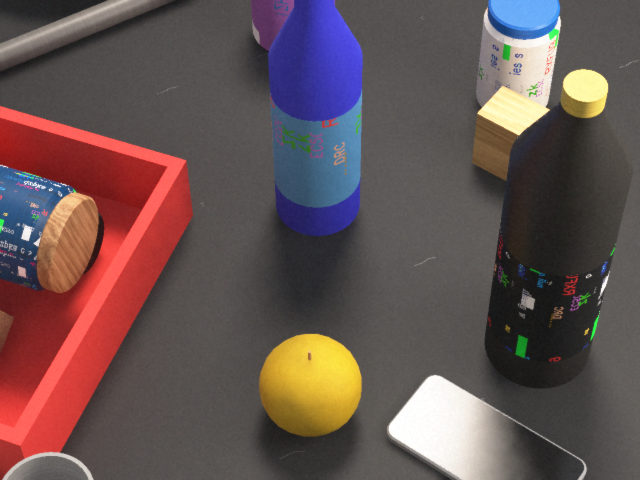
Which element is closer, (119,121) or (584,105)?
(584,105)

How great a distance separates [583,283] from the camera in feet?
3.63

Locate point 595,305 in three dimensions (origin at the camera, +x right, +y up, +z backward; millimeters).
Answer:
(213, -51, -1147)

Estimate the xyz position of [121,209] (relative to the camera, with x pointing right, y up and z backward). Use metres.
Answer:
(-0.179, 0.027, -1.333)

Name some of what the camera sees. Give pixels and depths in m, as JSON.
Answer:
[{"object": "bottle", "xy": [557, 237], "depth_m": 1.058}, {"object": "phone", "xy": [475, 438], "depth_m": 1.177}]

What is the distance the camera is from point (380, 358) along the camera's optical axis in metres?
1.24

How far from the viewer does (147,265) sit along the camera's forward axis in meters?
1.25

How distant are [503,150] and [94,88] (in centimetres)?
40.1

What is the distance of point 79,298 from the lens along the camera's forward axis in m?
1.27

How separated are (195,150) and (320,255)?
0.17 m

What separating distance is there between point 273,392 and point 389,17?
1.618 feet

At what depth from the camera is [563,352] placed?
117.6cm

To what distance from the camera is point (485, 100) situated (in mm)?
1389

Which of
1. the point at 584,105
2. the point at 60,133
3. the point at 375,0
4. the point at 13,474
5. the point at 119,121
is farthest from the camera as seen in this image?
the point at 375,0

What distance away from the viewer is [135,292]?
1.25 metres

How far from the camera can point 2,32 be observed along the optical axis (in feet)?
4.85

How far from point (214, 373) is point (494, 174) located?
1.074ft

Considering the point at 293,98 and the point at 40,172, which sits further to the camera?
the point at 40,172
